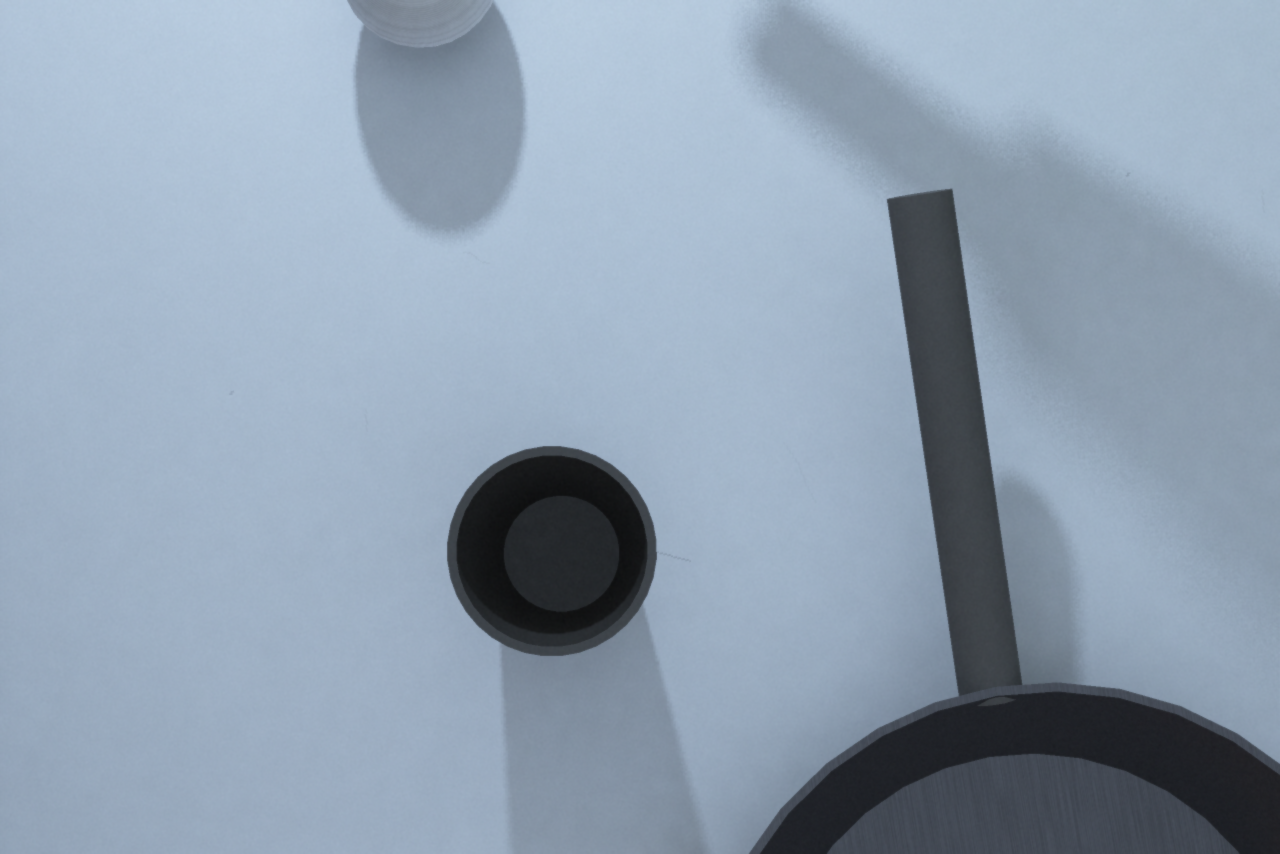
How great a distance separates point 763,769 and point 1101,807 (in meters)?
0.119

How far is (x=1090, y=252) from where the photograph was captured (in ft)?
2.538

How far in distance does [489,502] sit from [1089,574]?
0.717 feet

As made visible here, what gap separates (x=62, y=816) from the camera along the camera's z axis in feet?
2.496

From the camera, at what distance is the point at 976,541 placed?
0.713 meters

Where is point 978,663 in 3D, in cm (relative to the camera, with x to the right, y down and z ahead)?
(11.3, 7.9, 71.8)

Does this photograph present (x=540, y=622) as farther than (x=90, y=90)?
No

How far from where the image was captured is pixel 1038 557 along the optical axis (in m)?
0.766

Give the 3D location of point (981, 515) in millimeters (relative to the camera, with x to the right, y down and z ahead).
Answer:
(113, 29, 712)

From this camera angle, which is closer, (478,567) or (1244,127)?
(478,567)

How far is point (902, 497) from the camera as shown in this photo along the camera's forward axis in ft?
2.519

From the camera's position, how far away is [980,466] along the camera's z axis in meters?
0.711

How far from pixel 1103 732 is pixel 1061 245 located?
174 mm

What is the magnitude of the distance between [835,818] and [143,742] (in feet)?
0.806

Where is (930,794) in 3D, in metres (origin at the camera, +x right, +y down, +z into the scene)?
(0.102, 0.129, 0.756)

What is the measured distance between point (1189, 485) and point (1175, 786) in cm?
10.6

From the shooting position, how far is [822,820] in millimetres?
736

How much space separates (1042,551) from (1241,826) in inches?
4.58

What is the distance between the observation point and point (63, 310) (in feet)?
2.537

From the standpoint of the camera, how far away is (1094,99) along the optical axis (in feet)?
2.551
